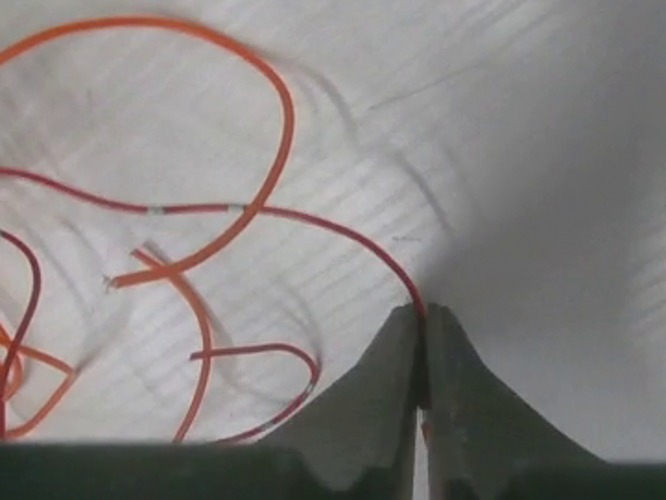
How far off is point (397,353) from whoever took this picture? approx. 11.8cm
How far apart are point (502,253) and point (600,45) in real space, point to point? approx. 4.3cm
Which is closer: point (106,288), point (502,253)? point (502,253)
closer to camera: point (312,146) or point (600,45)? point (600,45)
From this vantage point, how far off is point (310,95)? approx. 14.2cm
